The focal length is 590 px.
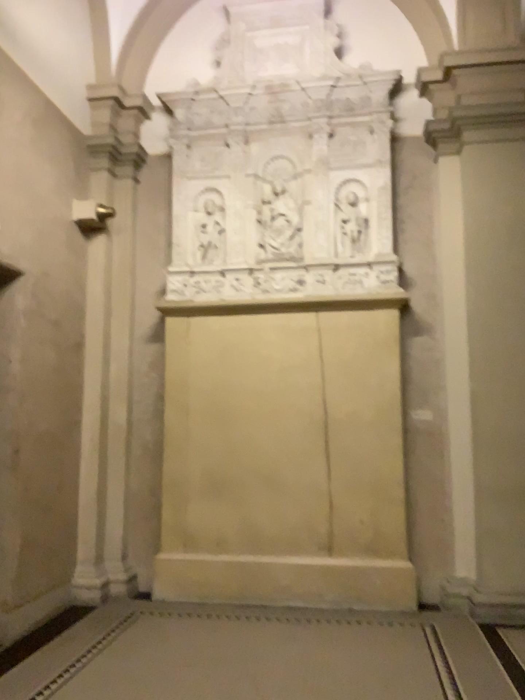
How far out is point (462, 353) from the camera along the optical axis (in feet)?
16.3

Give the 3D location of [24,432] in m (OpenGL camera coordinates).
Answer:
(-1.81, -0.63, -4.45)

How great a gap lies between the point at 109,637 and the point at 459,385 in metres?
3.36

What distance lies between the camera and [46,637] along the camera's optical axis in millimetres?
4262

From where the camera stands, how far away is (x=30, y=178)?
460 cm

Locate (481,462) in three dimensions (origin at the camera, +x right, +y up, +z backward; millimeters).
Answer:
(1781, -934, -4824)

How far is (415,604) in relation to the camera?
496 centimetres

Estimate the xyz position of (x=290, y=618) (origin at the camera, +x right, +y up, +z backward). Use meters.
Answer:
(0.21, -2.12, -4.63)

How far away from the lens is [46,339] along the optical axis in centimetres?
480

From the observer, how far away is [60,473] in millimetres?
4969

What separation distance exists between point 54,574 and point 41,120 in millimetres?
3686

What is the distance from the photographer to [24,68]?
4.51 m

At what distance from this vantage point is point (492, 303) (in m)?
4.84

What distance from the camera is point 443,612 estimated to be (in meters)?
4.72
